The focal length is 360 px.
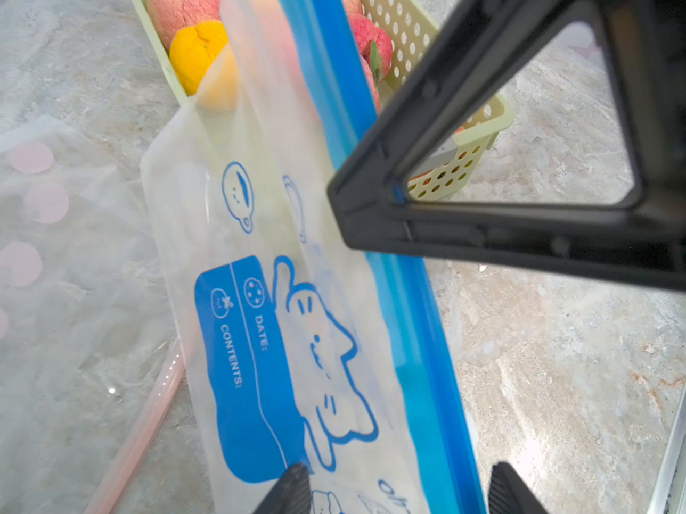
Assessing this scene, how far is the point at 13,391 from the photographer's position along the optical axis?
0.235 m

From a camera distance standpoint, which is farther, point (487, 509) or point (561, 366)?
point (561, 366)

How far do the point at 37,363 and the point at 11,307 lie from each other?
0.038 meters

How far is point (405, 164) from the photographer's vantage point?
0.069 meters

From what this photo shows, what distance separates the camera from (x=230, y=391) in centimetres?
17.2

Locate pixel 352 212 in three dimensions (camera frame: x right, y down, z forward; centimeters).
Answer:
(0.3, -0.9, 8.2)

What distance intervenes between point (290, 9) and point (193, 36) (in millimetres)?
246

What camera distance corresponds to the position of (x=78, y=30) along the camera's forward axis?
395 millimetres

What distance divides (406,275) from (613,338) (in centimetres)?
27.3

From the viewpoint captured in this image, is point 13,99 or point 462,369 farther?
point 13,99

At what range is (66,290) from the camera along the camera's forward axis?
263 millimetres

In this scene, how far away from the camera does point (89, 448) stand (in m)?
0.222

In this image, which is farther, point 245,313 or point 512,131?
point 512,131

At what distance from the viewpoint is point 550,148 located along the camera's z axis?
0.362 meters

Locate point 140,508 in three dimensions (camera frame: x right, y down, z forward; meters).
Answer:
(-0.106, 0.127, 0.208)

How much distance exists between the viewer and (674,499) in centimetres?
20.7

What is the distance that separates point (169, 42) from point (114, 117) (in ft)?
0.246

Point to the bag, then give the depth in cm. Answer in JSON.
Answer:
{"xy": [285, 335], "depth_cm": 14.7}
